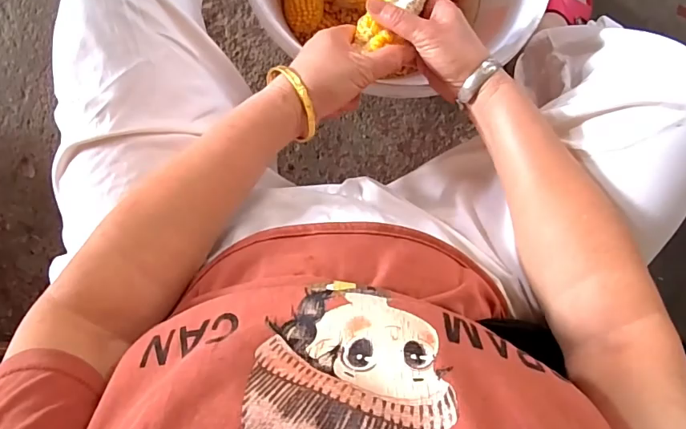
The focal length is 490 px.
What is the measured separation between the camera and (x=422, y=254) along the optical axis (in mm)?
333

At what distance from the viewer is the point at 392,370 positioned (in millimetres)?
212

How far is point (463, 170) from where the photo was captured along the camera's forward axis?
0.442 meters

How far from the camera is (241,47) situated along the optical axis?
0.767 metres

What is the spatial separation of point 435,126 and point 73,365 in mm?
688

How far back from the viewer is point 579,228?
1.048 ft

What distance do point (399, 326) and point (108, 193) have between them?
11.09 inches

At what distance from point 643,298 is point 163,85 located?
1.350 feet

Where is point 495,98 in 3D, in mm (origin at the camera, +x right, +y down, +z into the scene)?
(120, -94, 371)

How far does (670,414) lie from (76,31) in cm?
52.7

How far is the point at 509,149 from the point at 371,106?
0.457m

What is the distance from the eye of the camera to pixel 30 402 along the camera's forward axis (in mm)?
197

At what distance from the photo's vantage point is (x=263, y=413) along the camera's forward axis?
7.17 inches

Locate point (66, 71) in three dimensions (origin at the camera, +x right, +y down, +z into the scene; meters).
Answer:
(-0.244, -0.137, 0.382)

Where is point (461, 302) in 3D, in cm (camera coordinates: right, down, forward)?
(7.9, 5.7, 31.8)

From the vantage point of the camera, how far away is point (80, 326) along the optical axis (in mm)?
263

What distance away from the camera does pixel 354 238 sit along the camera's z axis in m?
0.326

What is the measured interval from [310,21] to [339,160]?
26.3 cm
